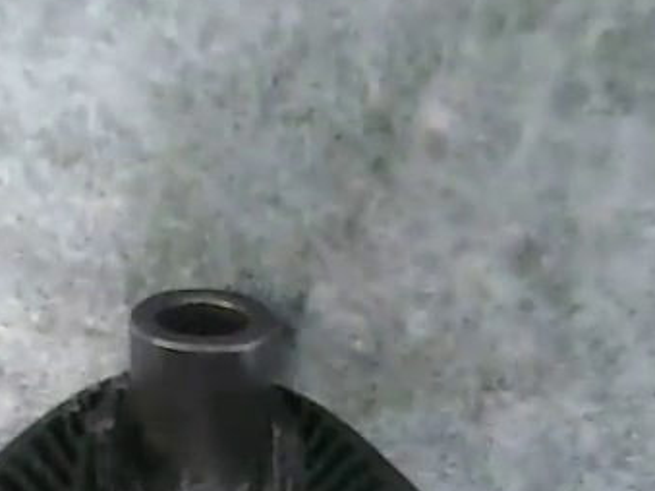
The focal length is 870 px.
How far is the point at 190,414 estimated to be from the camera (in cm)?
10.3

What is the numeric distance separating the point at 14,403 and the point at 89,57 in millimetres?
51

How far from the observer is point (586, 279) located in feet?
0.397

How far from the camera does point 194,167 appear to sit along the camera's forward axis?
11.3cm

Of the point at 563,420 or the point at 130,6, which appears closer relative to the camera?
the point at 130,6

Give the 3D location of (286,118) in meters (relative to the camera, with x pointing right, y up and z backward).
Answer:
(-0.005, 0.016, -0.112)

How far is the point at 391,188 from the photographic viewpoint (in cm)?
11.5

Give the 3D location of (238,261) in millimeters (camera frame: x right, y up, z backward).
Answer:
(-12, -2, -118)

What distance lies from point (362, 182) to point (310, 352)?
1.01 inches

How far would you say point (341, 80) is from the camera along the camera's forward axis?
0.362 feet

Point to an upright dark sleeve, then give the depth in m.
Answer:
(201, 354), 0.100 m

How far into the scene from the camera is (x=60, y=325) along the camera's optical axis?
0.392 ft

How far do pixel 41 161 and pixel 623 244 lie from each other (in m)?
0.078

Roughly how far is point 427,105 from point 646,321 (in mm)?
44

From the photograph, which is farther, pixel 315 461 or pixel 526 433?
pixel 526 433

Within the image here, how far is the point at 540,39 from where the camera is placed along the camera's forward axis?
110 millimetres

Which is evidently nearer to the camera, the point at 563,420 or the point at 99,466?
the point at 99,466

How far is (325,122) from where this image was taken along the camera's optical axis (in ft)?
0.367
